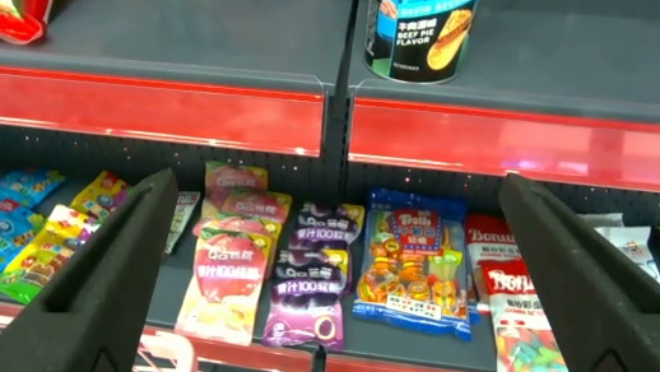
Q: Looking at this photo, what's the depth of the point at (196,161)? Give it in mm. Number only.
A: 719
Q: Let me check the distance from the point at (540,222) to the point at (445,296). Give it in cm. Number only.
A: 50.9
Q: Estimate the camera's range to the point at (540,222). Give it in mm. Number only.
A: 110
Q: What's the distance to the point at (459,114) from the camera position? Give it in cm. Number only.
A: 25.2
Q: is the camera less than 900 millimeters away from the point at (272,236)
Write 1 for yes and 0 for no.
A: 1
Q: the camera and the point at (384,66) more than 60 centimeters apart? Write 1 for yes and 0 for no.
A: 0
